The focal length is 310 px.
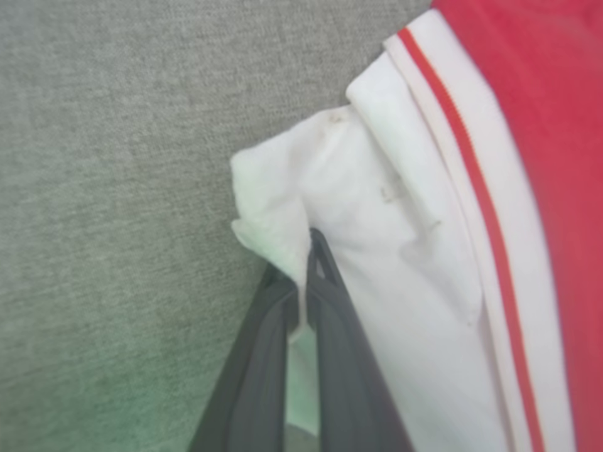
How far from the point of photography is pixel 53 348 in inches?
3.32

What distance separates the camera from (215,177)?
0.09 meters

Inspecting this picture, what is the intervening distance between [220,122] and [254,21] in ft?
0.11

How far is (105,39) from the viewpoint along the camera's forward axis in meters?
0.09

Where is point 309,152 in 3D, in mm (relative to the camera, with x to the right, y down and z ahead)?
(2, -23, 95)

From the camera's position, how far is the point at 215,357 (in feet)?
0.30

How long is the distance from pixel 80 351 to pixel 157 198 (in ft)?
0.15

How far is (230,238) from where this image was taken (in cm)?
9.1

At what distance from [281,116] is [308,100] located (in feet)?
0.03

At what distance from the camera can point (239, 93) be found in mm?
92

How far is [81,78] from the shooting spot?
0.09 m

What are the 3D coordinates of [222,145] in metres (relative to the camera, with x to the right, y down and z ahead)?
(-0.024, -0.024, 0.091)

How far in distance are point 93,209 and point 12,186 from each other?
2.2 centimetres

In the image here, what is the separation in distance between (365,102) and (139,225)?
7.7cm

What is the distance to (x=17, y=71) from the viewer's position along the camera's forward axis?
83mm

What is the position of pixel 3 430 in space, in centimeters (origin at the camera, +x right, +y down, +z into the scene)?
(-8.3, 5.7, 8.3)

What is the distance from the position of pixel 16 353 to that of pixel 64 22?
94mm

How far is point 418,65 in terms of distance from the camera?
0.326 feet
